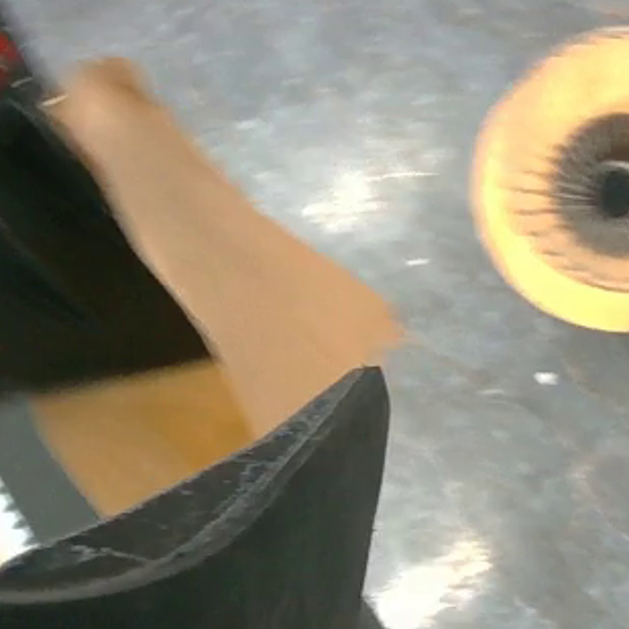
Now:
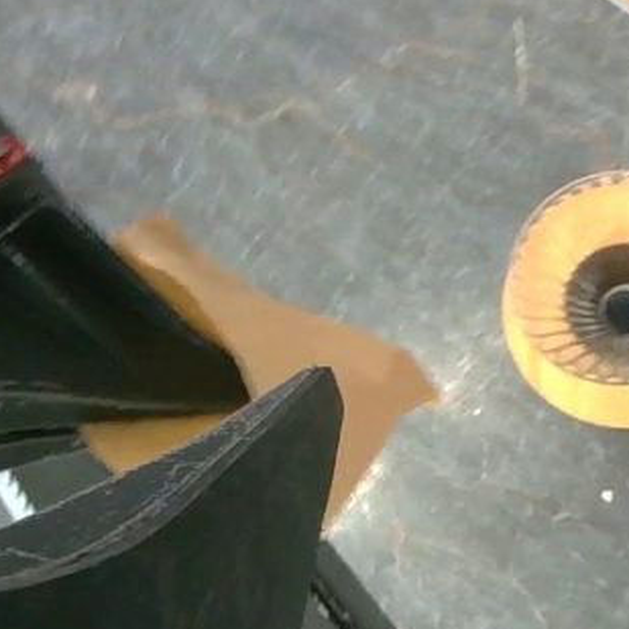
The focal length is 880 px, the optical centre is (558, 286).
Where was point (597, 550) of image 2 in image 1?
[524, 433]
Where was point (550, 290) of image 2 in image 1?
[536, 152]
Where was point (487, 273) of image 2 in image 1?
[454, 108]
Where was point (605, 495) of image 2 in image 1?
[542, 377]
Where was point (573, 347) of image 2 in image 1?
[552, 226]
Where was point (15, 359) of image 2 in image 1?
moved
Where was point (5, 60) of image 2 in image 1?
out of view
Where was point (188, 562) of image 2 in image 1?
on the gripper
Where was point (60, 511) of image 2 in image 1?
on the gripper
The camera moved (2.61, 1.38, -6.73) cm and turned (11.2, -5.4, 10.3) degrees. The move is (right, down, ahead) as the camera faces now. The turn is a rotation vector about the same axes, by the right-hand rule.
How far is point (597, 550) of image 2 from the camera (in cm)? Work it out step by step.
Same point in image 1: (524, 433)
Lens distortion: small
With the camera's turn undone = (524, 433) rotated by (-11.2, 5.4, -10.3) degrees = (652, 614)
Disparity in y = 614 - 550 = 64 px
Pixels from centre = 614 - 286 = 328 px
Depth = (focal length * move down - pixels from centre * move ahead) / disparity = (880 * 1.38 - 328 * (-6.73)) / 64 = (1214.4 - (-2207.44)) / 64 = 3421.84 / 64 = 53.5 cm
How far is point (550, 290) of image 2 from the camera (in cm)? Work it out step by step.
Same point in image 1: (536, 152)
Lens distortion: small
With the camera's turn undone = (536, 152) rotated by (-11.2, 5.4, -10.3) degrees = (611, 323)
Disparity in x = 611 - 550 = 61 px
Pixels from centre = 611 - 558 = 53 px
Depth = (focal length * move right - pixels from centre * move ahead) / disparity = (880 * 2.61 - 53 * (-6.73)) / 61 = (2296.8 - (-356.69)) / 61 = 2653.49 / 61 = 43.5 cm
